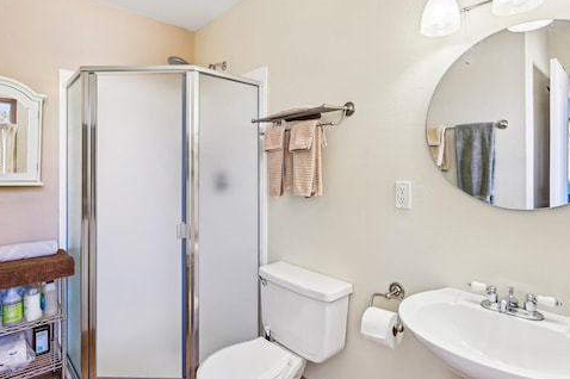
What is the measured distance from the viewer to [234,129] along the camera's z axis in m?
2.03

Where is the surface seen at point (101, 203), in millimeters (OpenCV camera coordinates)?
(-991, 73, 1854)

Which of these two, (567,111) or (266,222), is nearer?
(567,111)

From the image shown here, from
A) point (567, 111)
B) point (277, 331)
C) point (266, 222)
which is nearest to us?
point (567, 111)

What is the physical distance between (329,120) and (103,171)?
4.10 feet

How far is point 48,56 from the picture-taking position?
213 centimetres

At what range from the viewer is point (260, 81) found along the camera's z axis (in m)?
2.12

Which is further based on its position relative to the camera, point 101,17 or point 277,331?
point 101,17

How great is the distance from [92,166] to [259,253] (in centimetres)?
107

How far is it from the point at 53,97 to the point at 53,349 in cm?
156

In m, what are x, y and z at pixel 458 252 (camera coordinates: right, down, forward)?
(0.67, 0.24, 1.30)

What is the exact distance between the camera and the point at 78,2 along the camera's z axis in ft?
7.30

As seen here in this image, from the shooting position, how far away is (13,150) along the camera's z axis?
1994 millimetres

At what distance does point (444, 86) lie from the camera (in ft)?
4.29

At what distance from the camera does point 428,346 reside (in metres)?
0.99

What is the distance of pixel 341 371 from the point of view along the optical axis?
5.78ft

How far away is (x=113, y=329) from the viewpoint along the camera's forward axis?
1912mm

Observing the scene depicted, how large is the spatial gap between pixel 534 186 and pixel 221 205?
4.86ft

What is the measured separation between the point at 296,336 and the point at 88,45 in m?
2.26

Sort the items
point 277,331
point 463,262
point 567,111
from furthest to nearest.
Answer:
point 277,331 → point 463,262 → point 567,111

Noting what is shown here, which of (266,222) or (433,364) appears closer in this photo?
(433,364)

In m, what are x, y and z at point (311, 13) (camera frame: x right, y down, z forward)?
(0.15, -0.95, 1.81)

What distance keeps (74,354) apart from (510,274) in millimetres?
2311
